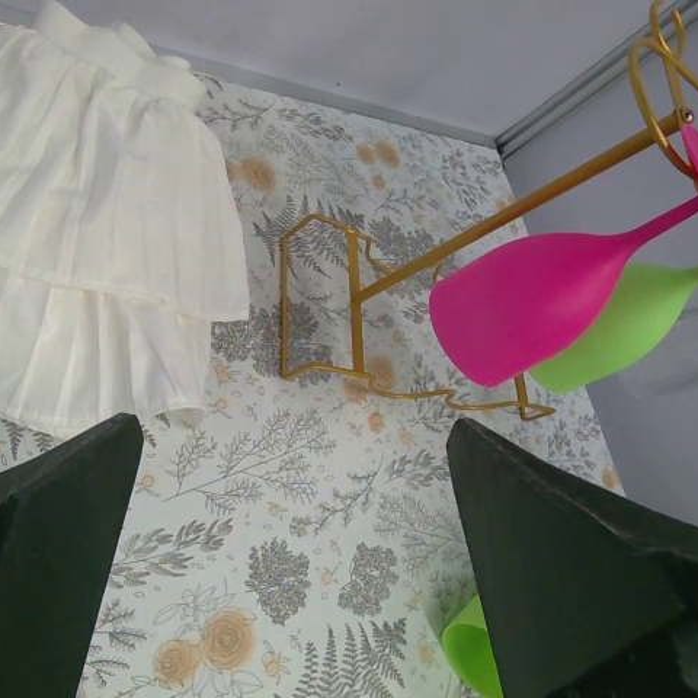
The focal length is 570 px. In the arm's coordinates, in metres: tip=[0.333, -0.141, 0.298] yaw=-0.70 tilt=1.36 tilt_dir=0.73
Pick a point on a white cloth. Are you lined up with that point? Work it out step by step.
White cloth: pixel (57, 160)
Where the gripper would land, going straight down: (52, 542)
Error right in the image ≈ -0.052 m
Error up in the image ≈ 0.258 m
Image right, in the arm's axes = (cos(yaw), sin(yaw)) = (cos(-0.70), sin(-0.70)) = (0.765, -0.644)
Image up, in the arm's axes = (-sin(yaw), cos(yaw)) = (0.644, 0.765)
Move = error right × image right + error up × image up = -0.052 × (0.765, -0.644) + 0.258 × (0.644, 0.765) = (0.126, 0.231) m
New position = tip + move = (0.333, -0.141) + (0.126, 0.231) = (0.459, 0.090) m
Distance to move = √(0.126² + 0.231²) = 0.263 m
Lined up (within 0.02 m)? 0.263 ≥ 0.02, so no
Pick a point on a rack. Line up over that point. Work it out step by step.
Rack: pixel (649, 44)
Where the gripper would land, going straight down: (52, 542)
Error right in the image ≈ 0.187 m
Error up in the image ≈ 0.227 m
Image right, in the arm's axes = (cos(yaw), sin(yaw)) = (cos(-0.70), sin(-0.70)) = (0.765, -0.644)
Image up, in the arm's axes = (-sin(yaw), cos(yaw)) = (0.644, 0.765)
Move = error right × image right + error up × image up = 0.187 × (0.765, -0.644) + 0.227 × (0.644, 0.765) = (0.289, 0.053) m
New position = tip + move = (0.333, -0.141) + (0.289, 0.053) = (0.622, -0.088) m
Distance to move = √(0.289² + 0.053²) = 0.294 m
Lined up to begin with (within 0.02 m)? 0.294 ≥ 0.02, so no
